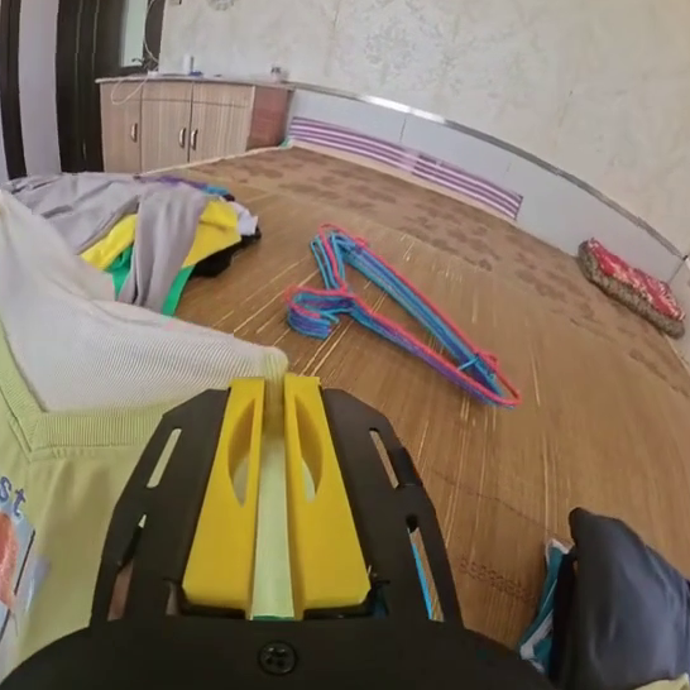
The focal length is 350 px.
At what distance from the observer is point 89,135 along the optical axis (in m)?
2.34

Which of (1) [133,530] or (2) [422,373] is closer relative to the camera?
(1) [133,530]

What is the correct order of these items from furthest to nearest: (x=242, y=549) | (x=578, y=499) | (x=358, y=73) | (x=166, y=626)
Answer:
(x=358, y=73)
(x=578, y=499)
(x=242, y=549)
(x=166, y=626)

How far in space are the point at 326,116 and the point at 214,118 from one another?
0.65m

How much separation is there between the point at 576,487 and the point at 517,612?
251 mm

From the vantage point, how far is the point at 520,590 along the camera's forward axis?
30.9cm

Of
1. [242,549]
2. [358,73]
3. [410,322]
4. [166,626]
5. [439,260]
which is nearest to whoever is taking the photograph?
[166,626]

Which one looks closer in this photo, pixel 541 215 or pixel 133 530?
pixel 133 530

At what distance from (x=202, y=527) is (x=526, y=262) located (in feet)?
4.99

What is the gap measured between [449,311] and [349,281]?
0.722 ft

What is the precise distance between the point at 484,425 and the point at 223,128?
1.93 m

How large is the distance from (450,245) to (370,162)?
107.8 cm

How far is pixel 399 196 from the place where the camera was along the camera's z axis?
150.2 cm

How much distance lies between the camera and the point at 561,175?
1.65 meters

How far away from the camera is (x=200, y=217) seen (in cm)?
53.7

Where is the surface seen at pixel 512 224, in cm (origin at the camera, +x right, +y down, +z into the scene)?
(94.8, -67.5, 184.5)

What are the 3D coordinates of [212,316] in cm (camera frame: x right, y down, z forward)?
(-19.5, -4.5, 50.0)

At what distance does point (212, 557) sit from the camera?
2.21 inches

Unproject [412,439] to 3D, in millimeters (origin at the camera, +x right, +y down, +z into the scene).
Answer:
(87, 115, 431)

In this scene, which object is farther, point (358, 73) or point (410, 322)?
point (358, 73)

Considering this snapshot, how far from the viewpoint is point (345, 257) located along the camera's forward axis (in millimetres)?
768

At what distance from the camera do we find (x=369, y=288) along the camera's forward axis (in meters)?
0.71

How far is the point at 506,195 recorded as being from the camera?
1.81m
